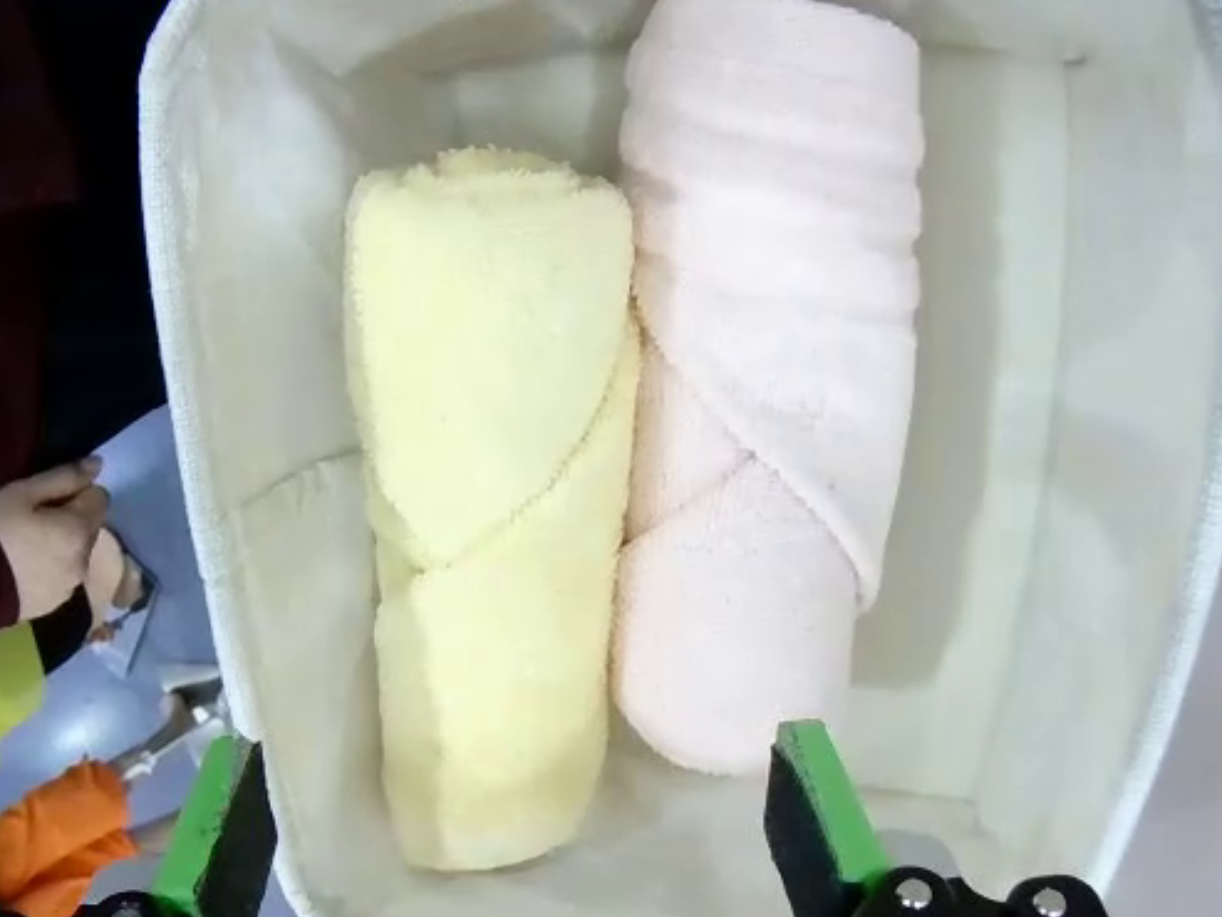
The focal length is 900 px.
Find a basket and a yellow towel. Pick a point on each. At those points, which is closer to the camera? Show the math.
Basket: pixel (199, 387), depth ≈ 19.4 cm
Yellow towel: pixel (487, 489), depth ≈ 21.8 cm
Compare the depths: 19.4 < 21.8
Closer: basket
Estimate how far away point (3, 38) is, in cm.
33.7
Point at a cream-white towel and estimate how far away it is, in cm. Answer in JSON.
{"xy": [769, 368], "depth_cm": 21.2}
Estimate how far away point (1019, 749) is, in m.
0.254
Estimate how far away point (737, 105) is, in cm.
19.0
